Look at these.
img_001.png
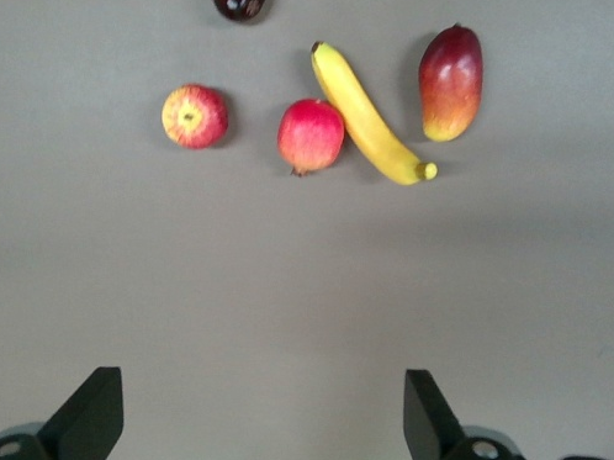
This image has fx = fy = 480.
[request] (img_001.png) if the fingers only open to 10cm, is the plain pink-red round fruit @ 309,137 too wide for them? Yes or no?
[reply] no
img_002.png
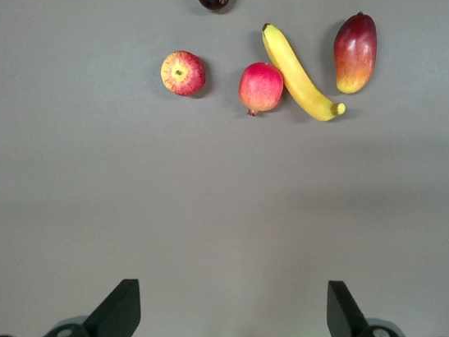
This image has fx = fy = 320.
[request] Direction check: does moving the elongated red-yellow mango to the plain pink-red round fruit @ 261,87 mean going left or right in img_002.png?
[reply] left
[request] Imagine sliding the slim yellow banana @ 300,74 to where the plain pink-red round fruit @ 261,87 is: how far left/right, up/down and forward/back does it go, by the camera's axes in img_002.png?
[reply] 6.6cm to the left, then 2.9cm down, then 2.5cm back
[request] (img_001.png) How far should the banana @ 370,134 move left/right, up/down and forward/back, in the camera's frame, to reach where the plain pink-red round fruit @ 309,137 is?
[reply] 6.8cm to the left, then 0.8cm down, then 2.6cm back
